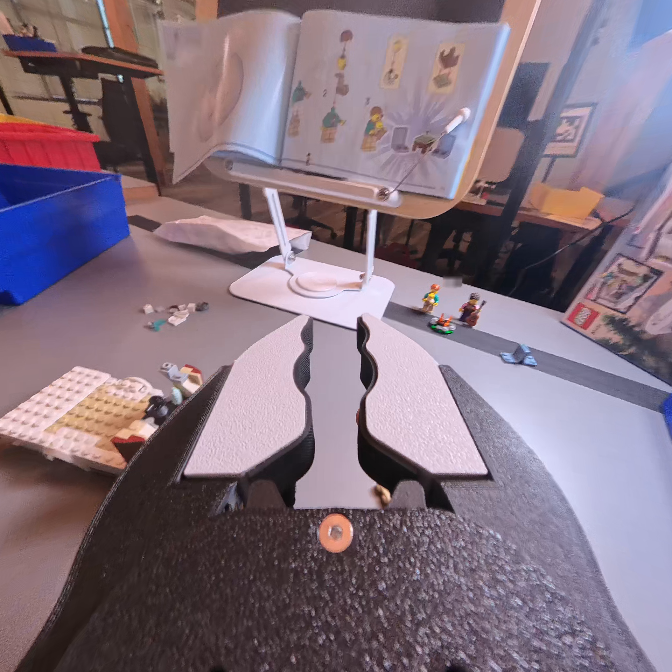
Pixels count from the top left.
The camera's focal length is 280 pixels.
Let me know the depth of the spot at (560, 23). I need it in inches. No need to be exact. Its depth is about 56 in.
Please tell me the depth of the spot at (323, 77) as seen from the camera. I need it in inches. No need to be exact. About 11 in.
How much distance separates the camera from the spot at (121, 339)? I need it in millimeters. 307 mm, roughly.
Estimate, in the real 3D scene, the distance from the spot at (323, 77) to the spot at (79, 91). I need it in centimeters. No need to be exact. About 513 cm apart.
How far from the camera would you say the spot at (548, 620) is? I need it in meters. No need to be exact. It's about 0.04 m away.
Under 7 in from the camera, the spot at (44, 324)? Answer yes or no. No
